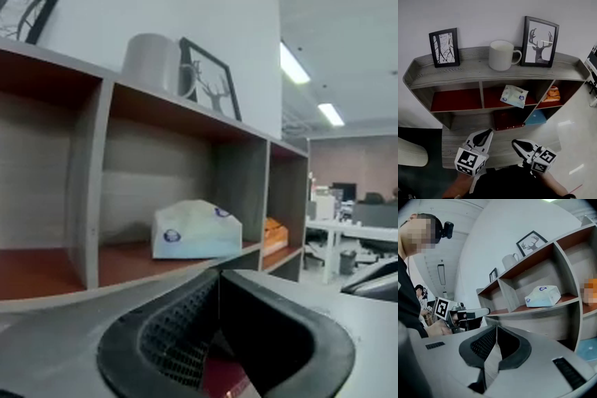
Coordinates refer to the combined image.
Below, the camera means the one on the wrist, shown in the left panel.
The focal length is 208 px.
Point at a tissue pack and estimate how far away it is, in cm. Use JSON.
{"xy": [198, 230], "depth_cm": 28.2}
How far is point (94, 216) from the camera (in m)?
0.175
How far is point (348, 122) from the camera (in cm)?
421.7
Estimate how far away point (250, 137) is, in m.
0.393
